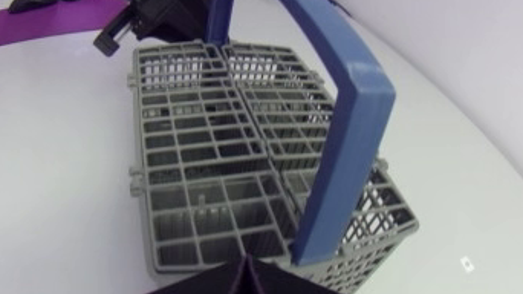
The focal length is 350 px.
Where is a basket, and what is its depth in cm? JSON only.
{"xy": [236, 106], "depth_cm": 23.8}
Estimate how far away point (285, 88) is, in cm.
26.1
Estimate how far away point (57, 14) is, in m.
0.606
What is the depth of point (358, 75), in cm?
10.2
